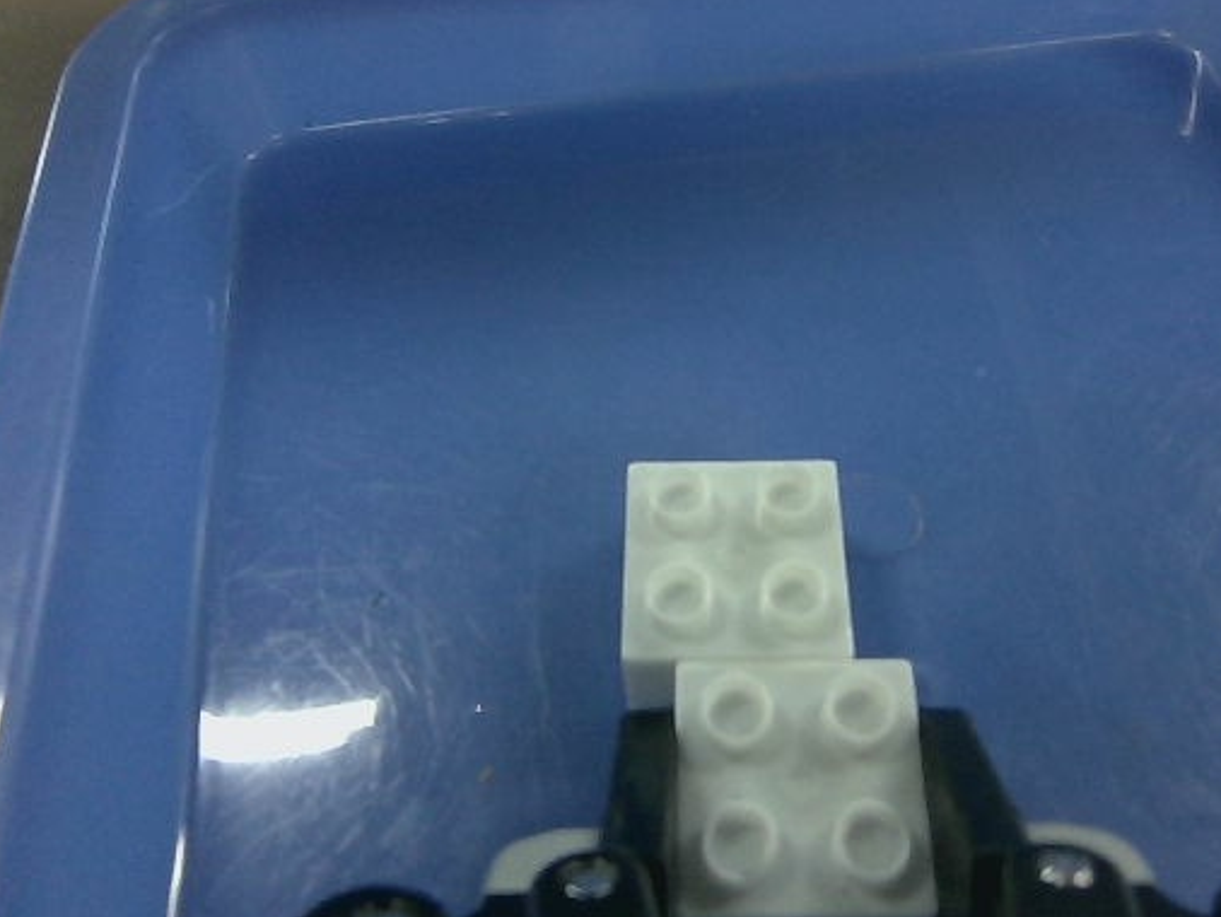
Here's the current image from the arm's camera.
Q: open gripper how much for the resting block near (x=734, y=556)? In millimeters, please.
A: 32
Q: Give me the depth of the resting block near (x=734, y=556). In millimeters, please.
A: 161
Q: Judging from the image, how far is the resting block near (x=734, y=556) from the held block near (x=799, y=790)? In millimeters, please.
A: 34
